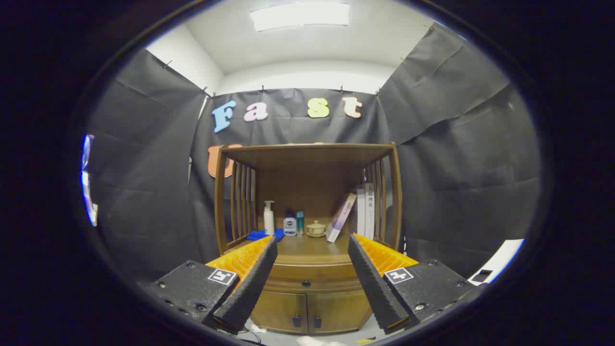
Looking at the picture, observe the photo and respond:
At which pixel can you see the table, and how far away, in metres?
[312, 247], 0.507 metres

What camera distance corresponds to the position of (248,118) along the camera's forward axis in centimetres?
125.3

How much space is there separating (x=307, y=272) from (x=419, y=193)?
86.9cm

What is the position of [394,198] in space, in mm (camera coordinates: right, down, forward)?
(245, 80, 410)

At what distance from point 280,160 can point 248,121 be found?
3.130 ft

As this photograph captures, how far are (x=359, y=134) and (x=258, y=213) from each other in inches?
42.17

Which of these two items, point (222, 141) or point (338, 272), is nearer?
point (338, 272)

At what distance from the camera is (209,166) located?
1.04 m

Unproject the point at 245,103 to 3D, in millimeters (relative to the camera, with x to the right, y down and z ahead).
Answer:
(-675, -839, 1308)

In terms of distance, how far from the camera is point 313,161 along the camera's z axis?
23.84 inches

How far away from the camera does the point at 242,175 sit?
0.61 meters

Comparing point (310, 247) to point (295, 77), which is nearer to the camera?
point (310, 247)

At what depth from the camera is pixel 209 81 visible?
5.320 feet

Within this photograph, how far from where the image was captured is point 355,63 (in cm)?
181.6

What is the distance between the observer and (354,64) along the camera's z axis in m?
1.80

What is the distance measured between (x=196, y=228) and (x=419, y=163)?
1731mm

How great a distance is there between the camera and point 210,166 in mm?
1045

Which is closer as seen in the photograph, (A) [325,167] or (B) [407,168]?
(A) [325,167]

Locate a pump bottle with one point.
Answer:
(269, 217)
